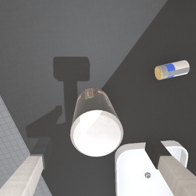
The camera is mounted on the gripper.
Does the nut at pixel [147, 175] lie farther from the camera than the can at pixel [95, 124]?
yes

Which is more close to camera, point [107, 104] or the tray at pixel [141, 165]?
point [107, 104]

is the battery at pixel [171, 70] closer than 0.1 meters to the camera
no

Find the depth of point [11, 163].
109.8 centimeters

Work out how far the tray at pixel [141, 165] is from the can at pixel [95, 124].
24.6 centimeters

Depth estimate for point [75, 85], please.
26.8 centimeters

